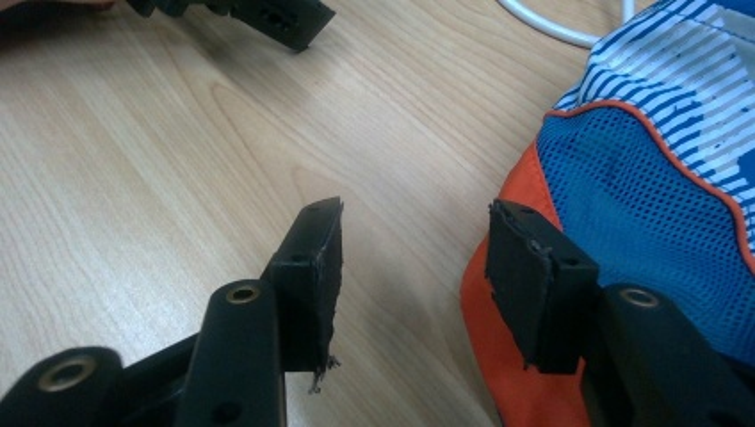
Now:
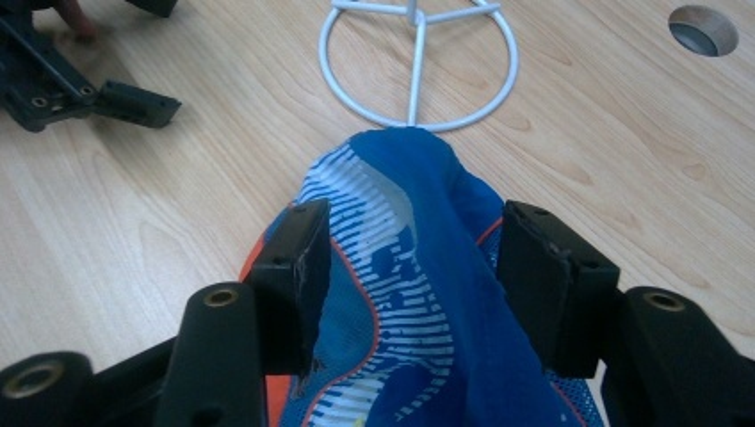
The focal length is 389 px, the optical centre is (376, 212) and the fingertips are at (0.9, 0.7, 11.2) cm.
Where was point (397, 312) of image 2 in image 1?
out of view
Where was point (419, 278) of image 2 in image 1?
out of view
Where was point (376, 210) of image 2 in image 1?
[718, 100]
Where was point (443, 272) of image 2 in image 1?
out of view
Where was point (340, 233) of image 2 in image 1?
[673, 136]
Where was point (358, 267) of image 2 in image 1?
[715, 182]
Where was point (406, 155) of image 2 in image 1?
out of view
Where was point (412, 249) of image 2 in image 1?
out of view
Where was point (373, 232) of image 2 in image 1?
[721, 131]
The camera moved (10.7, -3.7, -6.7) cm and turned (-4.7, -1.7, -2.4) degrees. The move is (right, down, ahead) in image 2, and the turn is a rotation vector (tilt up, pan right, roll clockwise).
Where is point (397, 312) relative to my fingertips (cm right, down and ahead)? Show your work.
Match in image 1: out of view, so can't triangulate
Depth ~ 16.8 cm
Right of the camera = (x - centre x) * depth / focal length = (397 - 376) * 16.8 / 389 = 0.9 cm
Down from the camera = (y - centre y) * depth / focal length = (312 - 212) * 16.8 / 389 = 4.3 cm
From the fingertips = (right, down, depth) - fingertips = (0.9, 4.3, 16.8) - (0.9, 0.7, 11.2) = (0.0, 3.6, 5.6) cm
Between the fingers? no
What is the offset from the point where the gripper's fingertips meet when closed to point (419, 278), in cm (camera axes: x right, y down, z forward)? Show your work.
Match in image 1: out of view, so can't triangulate
Depth ~ 16.3 cm
Right of the camera = (x - centre x) * depth / focal length = (419 - 376) * 16.3 / 389 = 1.8 cm
Down from the camera = (y - centre y) * depth / focal length = (278 - 212) * 16.3 / 389 = 2.8 cm
From the fingertips = (right, down, depth) - fingertips = (1.8, 2.8, 16.3) - (0.9, 0.7, 11.2) = (0.9, 2.1, 5.1) cm
Between the fingers? no
